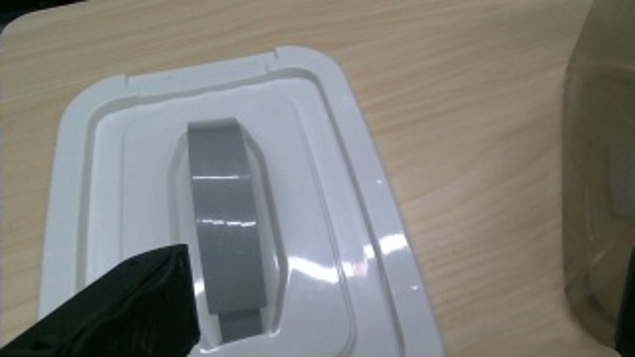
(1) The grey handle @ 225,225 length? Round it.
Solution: around 10 centimeters
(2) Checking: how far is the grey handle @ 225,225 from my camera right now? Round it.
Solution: around 18 centimeters
